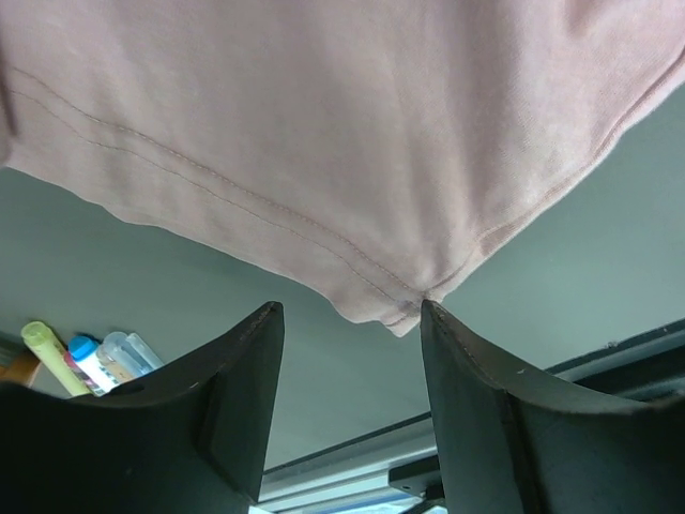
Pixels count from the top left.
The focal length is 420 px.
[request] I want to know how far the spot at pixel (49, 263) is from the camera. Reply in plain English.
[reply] 17.1cm, roughly.
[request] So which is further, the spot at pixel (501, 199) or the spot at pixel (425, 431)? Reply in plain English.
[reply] The spot at pixel (425, 431) sits farther back.
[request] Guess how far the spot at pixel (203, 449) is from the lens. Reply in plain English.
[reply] Approximately 7.2cm.
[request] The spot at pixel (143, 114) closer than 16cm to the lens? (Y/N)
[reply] Y
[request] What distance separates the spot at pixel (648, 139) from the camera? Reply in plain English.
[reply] 10.7cm.
